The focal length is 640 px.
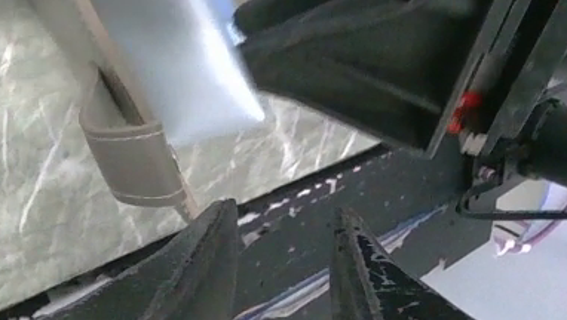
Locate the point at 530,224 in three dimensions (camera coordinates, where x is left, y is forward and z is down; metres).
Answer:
(-0.222, 0.568, 0.058)

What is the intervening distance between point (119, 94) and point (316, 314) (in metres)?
0.210

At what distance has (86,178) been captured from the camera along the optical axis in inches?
10.36

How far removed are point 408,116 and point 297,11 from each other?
57mm

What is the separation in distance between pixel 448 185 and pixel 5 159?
0.314 m

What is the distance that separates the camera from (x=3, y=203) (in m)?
0.243

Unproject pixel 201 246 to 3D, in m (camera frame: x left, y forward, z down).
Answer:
(0.014, 0.111, 0.015)

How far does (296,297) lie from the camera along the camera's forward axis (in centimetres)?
37.4

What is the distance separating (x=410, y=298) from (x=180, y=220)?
225 mm

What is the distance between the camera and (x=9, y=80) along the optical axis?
229 millimetres

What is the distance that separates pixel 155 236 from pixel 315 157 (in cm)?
10.2

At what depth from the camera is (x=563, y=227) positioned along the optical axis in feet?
2.141

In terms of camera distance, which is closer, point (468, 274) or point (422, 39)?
point (422, 39)

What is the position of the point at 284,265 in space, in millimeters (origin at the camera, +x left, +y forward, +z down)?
(-1, 364, 60)

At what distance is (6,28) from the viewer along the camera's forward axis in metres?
0.223

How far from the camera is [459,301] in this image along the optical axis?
533mm

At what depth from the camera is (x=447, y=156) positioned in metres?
0.444

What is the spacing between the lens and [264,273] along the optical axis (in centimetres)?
35.4

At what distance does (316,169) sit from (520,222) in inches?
10.76
